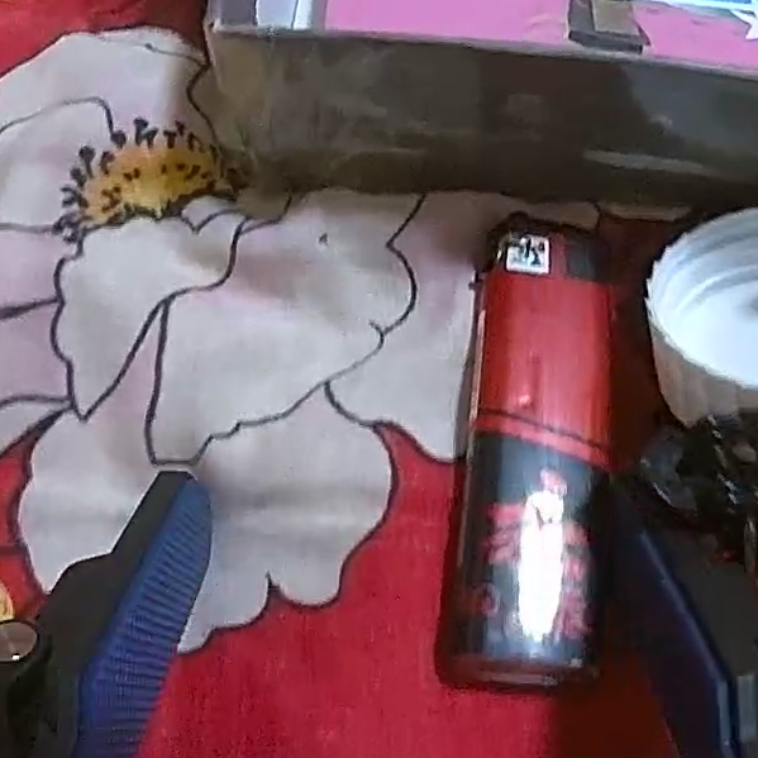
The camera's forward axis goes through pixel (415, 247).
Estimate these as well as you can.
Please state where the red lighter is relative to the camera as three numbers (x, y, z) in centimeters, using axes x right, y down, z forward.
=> 1.8, 2.9, 11.3
